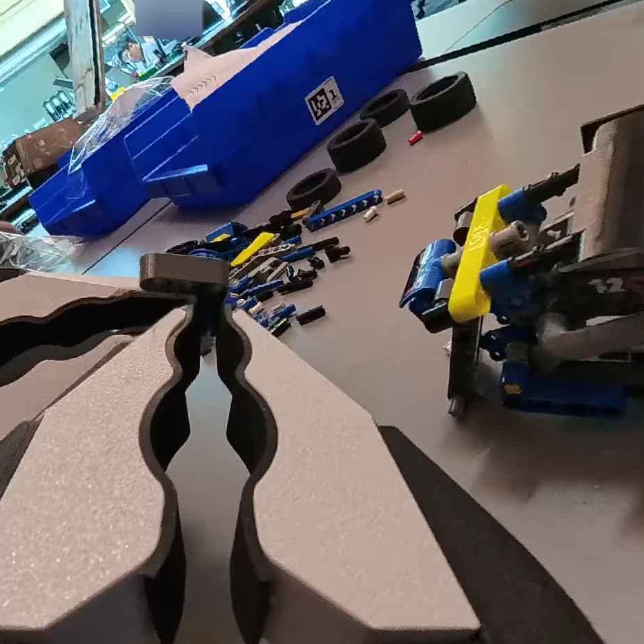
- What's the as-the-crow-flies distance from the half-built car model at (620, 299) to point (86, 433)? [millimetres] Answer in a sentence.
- distance from the half-built car model at (620, 299) to point (86, 433) is roughly 119 mm
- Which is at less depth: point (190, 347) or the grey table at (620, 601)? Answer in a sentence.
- When point (190, 347) and the grey table at (620, 601) are compared by distance to the camera, the closer is point (190, 347).
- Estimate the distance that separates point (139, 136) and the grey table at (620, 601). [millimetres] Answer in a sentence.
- The segment joining point (139, 136) and the grey table at (620, 601) has a length of 664 mm.
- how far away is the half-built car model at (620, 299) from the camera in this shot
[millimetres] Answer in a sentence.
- The scene depth at the half-built car model at (620, 299) is 141 mm.
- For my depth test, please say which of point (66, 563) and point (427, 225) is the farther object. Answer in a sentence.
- In terms of distance to the camera, between point (66, 563) and point (427, 225) the larger belongs to point (427, 225).
